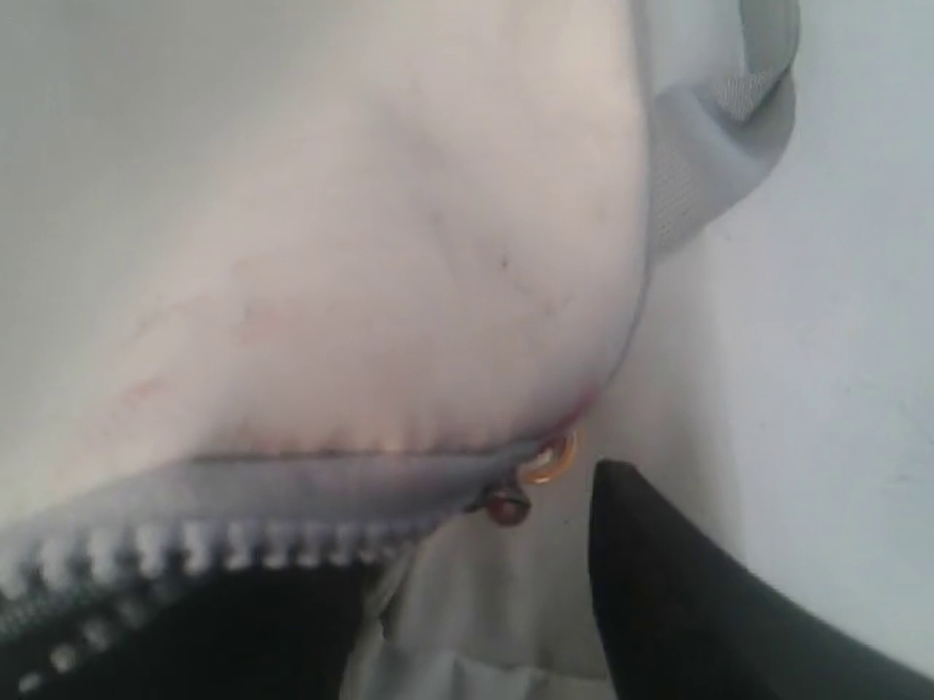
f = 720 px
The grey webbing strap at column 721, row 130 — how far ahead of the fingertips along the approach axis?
The grey webbing strap at column 721, row 130 lies ahead of the gripper tips, along the gripper axis, by 0.128 metres.

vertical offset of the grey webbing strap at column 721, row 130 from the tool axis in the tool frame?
The up/down move of the end effector in its own frame that lines it up with the grey webbing strap at column 721, row 130 is 0.048 metres up.

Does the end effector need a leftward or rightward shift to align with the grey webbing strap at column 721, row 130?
For alignment with the grey webbing strap at column 721, row 130, the direction of travel is right.

